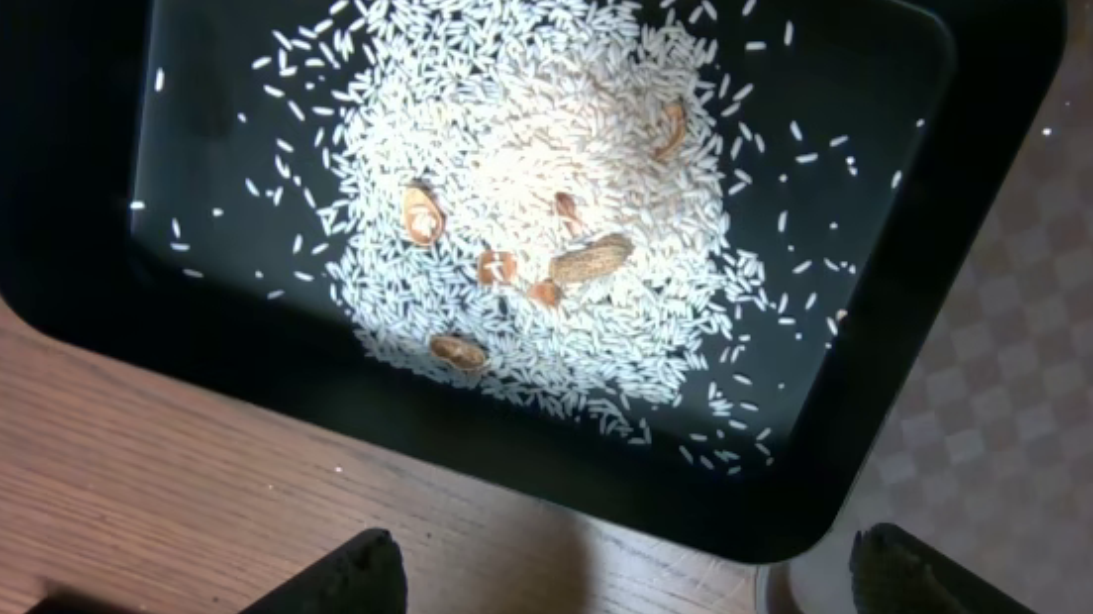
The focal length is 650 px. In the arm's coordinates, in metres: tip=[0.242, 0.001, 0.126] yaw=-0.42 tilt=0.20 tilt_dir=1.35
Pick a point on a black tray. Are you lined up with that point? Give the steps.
Black tray: at (927, 48)
Where the gripper would land: (635, 334)
Error right in the picture ≈ 0.088 m
Error up in the picture ≈ 0.093 m
Picture right, in the arm's axes = (cos(yaw), sin(yaw)) = (cos(-0.42), sin(-0.42)) = (0.913, -0.408)
Picture up, in the arm's axes = (-sin(yaw), cos(yaw)) = (0.408, 0.913)
Move = error right · picture right + error up · picture up = 0.088 · (0.913, -0.408) + 0.093 · (0.408, 0.913) = (0.118, 0.049) m
Goal = tip + move = (0.242, 0.001) + (0.118, 0.049) = (0.360, 0.050) m
Distance to move = √(0.118² + 0.049²) = 0.128 m
Lined up (within 0.02 m)? 0.128 ≥ 0.02, so no
